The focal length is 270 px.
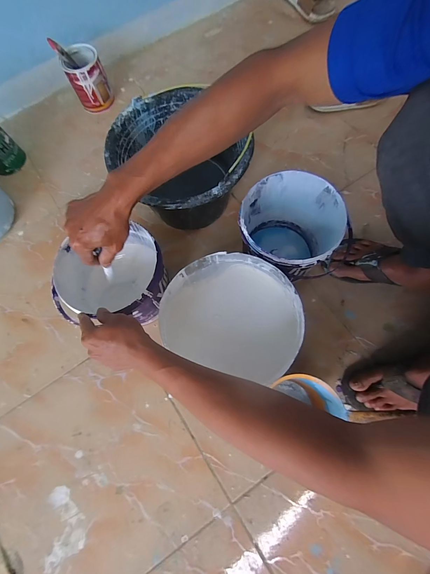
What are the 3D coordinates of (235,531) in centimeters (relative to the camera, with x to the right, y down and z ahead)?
(3.8, 45.0, 49.1)

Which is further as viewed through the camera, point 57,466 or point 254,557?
point 57,466

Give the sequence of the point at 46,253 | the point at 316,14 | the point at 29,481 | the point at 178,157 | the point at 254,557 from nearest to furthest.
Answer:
1. the point at 178,157
2. the point at 254,557
3. the point at 29,481
4. the point at 46,253
5. the point at 316,14

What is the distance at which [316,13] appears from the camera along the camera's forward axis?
0.850 metres

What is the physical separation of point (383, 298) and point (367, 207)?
0.790ft

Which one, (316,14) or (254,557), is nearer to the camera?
(254,557)

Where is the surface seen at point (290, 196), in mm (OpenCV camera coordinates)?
(161, -193, 567)

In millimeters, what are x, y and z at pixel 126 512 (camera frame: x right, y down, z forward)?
(-169, 433, 511)

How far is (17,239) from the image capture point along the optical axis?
69.5 cm

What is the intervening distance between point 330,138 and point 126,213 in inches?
26.07

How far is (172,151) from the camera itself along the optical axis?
13.09 inches

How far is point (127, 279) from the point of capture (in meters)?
0.570

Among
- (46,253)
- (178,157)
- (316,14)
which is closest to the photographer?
(178,157)

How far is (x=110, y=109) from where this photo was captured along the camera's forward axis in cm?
80.7

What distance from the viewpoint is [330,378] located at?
1.852 feet

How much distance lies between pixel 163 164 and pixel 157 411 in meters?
0.481

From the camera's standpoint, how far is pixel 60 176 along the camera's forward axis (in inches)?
29.12

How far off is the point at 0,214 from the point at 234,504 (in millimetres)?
831

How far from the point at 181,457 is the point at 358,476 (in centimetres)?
43.7

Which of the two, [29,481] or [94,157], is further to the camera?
[94,157]

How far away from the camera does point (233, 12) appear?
86.6cm

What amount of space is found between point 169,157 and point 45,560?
73.8 centimetres

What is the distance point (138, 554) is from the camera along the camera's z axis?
1.605ft
